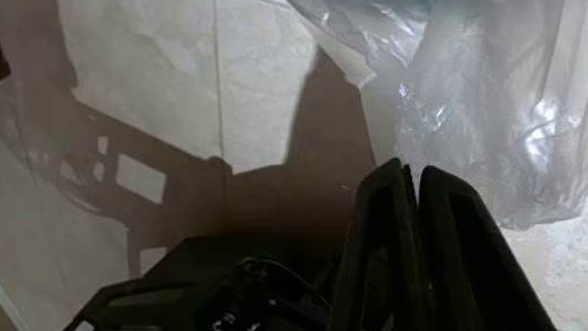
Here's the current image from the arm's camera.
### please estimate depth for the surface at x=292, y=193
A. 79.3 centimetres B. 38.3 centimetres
A.

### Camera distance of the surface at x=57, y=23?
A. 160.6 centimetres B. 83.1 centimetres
B.

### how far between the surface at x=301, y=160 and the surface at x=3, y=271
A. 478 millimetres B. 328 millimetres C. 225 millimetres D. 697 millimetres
D.

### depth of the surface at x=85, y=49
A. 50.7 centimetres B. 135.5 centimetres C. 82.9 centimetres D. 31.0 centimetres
C.

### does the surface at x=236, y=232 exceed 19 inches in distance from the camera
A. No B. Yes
B.

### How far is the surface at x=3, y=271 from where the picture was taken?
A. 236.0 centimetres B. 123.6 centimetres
B.

